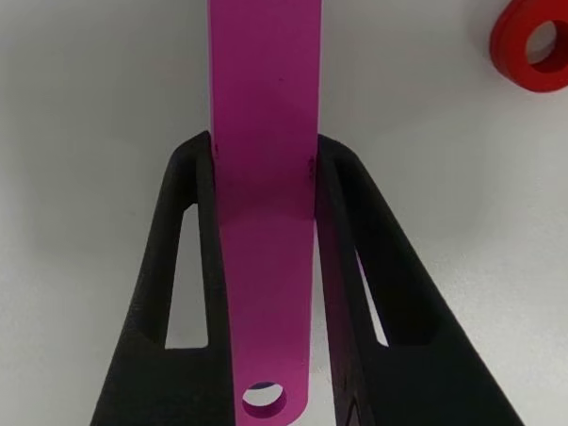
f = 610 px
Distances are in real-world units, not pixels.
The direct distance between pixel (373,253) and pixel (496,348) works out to 6.9 centimetres.
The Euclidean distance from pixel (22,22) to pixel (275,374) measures 9.0 centimetres.
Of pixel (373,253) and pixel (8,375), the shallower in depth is pixel (373,253).
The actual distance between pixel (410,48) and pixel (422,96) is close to 1.1 centimetres.
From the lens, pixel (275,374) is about 13.3 centimetres away.
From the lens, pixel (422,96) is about 13.0 centimetres away.
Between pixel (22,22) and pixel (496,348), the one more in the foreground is pixel (22,22).
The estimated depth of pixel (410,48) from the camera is 12.6 centimetres.
